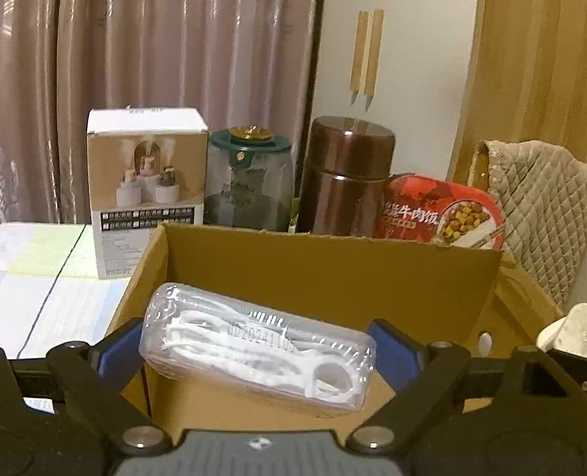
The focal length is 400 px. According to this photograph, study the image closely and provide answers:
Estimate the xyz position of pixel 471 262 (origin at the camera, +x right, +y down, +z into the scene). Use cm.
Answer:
(17.4, 2.5, 35.6)

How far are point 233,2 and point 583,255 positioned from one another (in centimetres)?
126.9

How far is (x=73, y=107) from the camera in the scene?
106.1 cm

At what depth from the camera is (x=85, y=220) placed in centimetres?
126.6

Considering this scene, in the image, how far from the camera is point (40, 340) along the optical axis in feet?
1.07

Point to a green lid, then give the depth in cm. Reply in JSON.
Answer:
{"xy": [248, 145], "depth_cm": 45.1}

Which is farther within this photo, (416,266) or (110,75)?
(110,75)

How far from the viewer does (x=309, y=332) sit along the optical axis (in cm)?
12.5

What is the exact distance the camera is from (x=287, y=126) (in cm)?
138.1

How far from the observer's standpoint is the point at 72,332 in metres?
0.35

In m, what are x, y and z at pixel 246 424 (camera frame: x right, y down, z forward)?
(-0.036, 0.154, 0.297)

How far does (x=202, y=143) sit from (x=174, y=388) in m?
0.25

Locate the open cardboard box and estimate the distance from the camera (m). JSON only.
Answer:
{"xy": [322, 262], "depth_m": 0.341}

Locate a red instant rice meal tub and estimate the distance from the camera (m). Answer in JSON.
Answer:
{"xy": [444, 215], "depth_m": 0.540}

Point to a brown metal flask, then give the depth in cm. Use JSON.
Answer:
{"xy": [347, 173], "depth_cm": 46.8}

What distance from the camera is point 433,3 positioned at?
2.064 ft

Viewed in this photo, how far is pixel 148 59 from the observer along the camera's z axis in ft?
3.83

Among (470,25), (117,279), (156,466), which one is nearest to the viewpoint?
(156,466)

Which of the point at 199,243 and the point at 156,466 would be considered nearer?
the point at 156,466

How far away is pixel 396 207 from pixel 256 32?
37.10 inches

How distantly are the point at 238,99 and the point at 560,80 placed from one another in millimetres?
994

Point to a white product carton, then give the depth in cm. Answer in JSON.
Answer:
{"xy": [142, 194], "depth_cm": 40.4}
